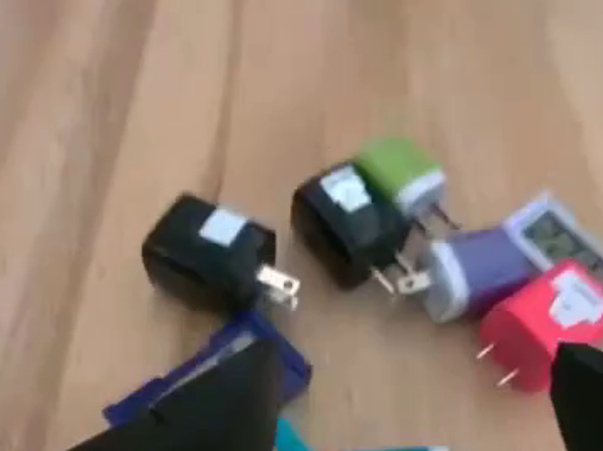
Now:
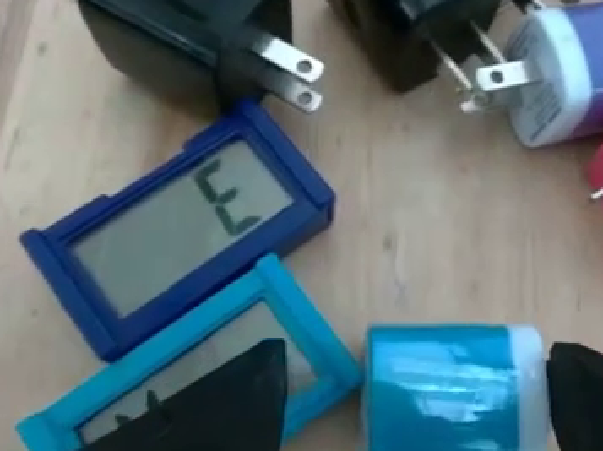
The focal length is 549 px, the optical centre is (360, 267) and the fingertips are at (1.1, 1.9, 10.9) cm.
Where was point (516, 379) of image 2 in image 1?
out of view
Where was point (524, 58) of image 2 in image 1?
[427, 269]
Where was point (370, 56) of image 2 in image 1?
[327, 270]
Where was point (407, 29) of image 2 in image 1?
[352, 260]
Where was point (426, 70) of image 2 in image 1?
[364, 277]
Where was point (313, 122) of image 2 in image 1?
[293, 317]
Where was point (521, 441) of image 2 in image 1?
out of view
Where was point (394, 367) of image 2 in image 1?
out of view
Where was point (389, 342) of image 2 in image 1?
out of view
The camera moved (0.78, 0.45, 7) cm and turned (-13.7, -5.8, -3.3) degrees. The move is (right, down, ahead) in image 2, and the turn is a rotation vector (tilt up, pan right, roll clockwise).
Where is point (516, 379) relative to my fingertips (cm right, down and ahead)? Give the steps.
Match in image 1: out of view, so can't triangulate
Depth ≈ 10.4 cm
Right of the camera = (x - centre x) * depth / focal length = (516 - 360) * 10.4 / 549 = 3.0 cm
Down from the camera = (y - centre y) * depth / focal length = (379 - 267) * 10.4 / 549 = 2.1 cm
Offset = (right, down, depth) - fingertips = (3.0, 2.1, 10.4) - (1.1, 1.9, 10.9) = (1.9, 0.2, -0.5) cm
Between the fingers? yes
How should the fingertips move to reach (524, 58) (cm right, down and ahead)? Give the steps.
Match in image 1: (427, 269)
Lens distortion: small
Corrected for the turn = (427, 269) rotated by (13.7, 5.8, 3.3) degrees = (491, 140)
Disparity in y = 140 - 58 = 82 px
Pixels from centre = 140 - 267 = -127 px
Depth = (focal length * move down - pixels from centre * move ahead) / disparity = (549 * 0.45 - (-127) * 7) / 82 = (247.05 - (-889)) / 82 = 1136.05 / 82 = 13.9 cm
Right of the camera = (x - centre x) * depth / focal length = (524 - 360) * 13.9 / 549 = 4.2 cm
Down from the camera = (y - centre y) * depth / focal length = (58 - 267) * 13.9 / 549 = -5.3 cm
Offset = (right, down, depth) - fingertips = (4.2, -5.3, 13.9) - (1.1, 1.9, 10.9) = (3.1, -7.2, 3.0) cm
Between the fingers? no
